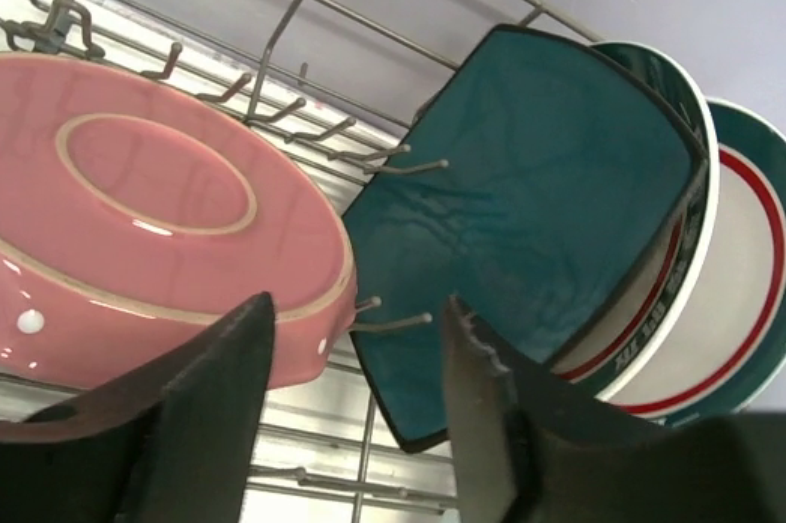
Which way does the pink plate at (111, 206) travel if it's shoved inward, toward the photo's middle, right or left?
A: right
B: left
-> A
If the gripper shifted slightly right, as seen from its camera, would its distance to the teal square at (531, 220) become larger or smaller?
A: smaller
B: larger
-> A
Is the claim 'the pink plate at (111, 206) is not on the left side of the photo' correct?
A: no
B: yes
-> A
